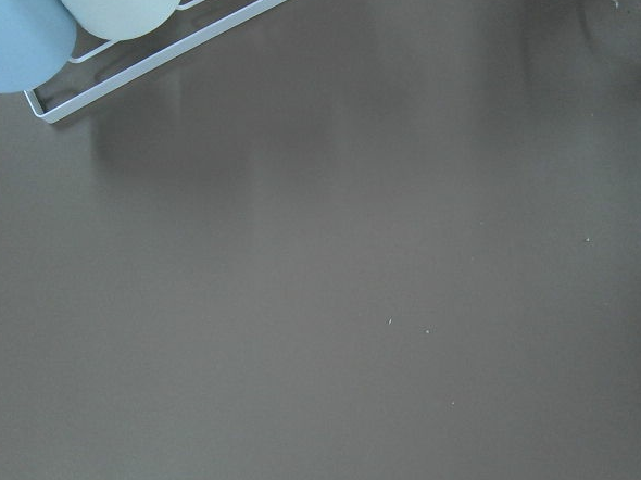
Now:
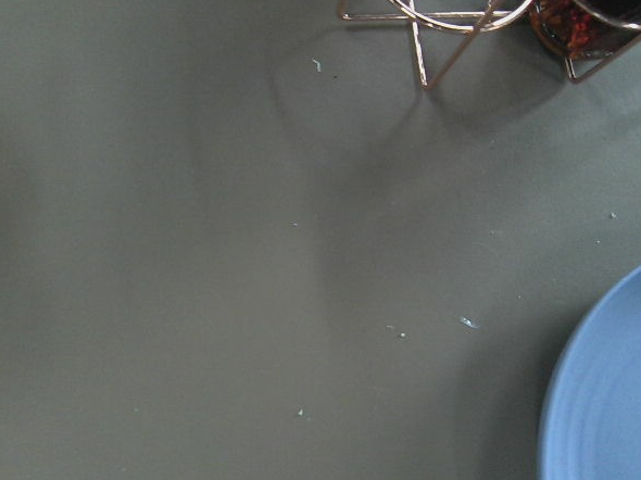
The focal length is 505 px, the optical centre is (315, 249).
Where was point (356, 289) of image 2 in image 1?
[633, 162]
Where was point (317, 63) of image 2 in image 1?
[616, 1]
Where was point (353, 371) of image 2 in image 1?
[626, 218]
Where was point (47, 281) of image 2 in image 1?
[428, 138]
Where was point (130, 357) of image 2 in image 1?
[478, 191]
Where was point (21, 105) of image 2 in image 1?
[414, 24]
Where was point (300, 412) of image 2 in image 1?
[587, 239]
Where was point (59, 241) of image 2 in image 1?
[436, 113]
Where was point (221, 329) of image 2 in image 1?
[537, 179]
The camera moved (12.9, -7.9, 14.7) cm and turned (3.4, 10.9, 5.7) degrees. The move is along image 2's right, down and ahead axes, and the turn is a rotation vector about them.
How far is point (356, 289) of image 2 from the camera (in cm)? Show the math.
Match in image 1: (633, 162)
Lens distortion: small
With the camera's turn undone = (633, 162) rotated by (-3.4, -10.9, -5.7) degrees = (502, 176)
Shift in x = 502 - 356 = 146 px
Pixels from centre = 502 - 315 = 187 px
Depth = (focal length * move right - pixels from centre * move ahead) / shift = (505 * 12.9 - 187 * 14.7) / 146 = (6514.5 - 2748.9) / 146 = 3765.6 / 146 = 25.8 cm
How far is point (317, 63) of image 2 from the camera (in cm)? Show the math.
Match in image 1: (616, 1)
Lens distortion: small
With the camera's turn undone = (616, 1) rotated by (-3.4, -10.9, -5.7) degrees = (471, 35)
Shift in x = 471 - 317 = 154 px
Pixels from centre = 471 - 315 = 156 px
Depth = (focal length * move right - pixels from centre * move ahead) / shift = (505 * 12.9 - 156 * 14.7) / 154 = (6514.5 - 2293.2) / 154 = 4221.3 / 154 = 27.4 cm
